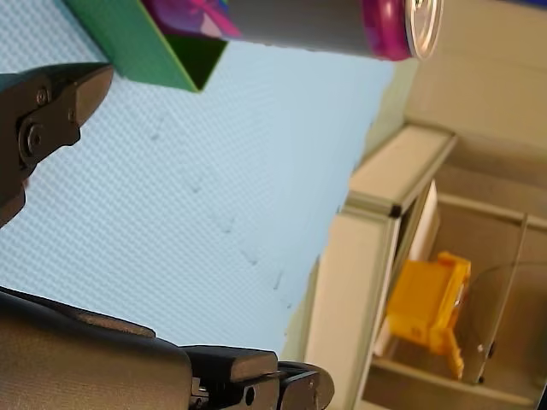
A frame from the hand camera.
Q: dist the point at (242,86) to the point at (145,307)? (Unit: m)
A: 0.173 metres
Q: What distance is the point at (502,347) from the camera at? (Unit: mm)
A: 1981 millimetres
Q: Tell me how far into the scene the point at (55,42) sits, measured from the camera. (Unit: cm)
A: 28.2 centimetres
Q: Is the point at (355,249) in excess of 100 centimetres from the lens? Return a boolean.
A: true
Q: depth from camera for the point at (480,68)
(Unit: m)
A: 2.344 metres
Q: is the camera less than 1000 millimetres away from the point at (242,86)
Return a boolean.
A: true
